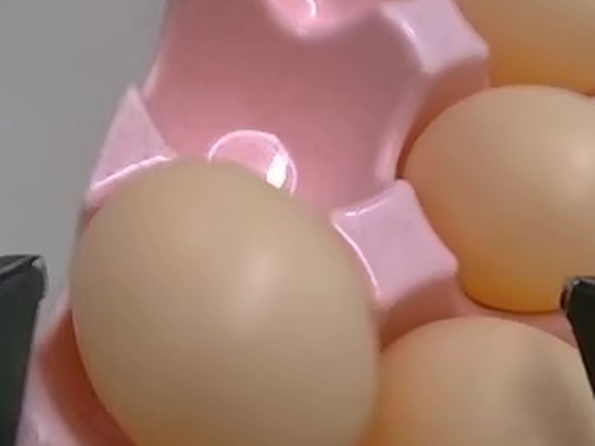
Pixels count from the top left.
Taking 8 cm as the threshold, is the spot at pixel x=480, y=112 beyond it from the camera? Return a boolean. true
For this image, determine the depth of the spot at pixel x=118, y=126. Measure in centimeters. 12.6
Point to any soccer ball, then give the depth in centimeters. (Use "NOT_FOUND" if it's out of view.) NOT_FOUND
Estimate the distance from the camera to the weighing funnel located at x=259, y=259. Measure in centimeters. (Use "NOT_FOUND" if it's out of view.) NOT_FOUND
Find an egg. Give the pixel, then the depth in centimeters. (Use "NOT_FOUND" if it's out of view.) x=222, y=325, 10.0 cm
